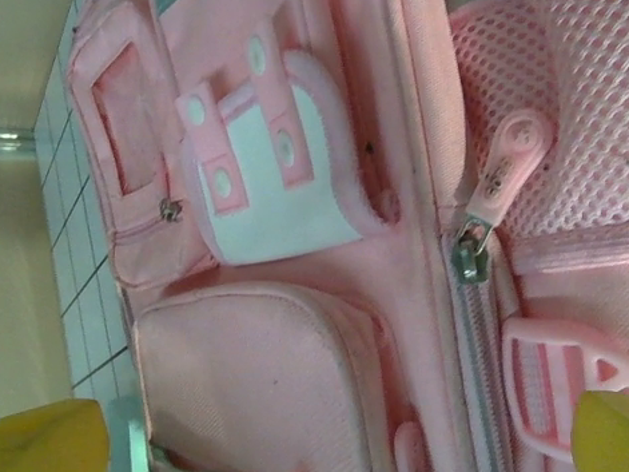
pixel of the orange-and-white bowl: Can't see any orange-and-white bowl.
pink buckle position in the image: (x=558, y=391)
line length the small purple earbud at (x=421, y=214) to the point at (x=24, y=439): Not in this picture.
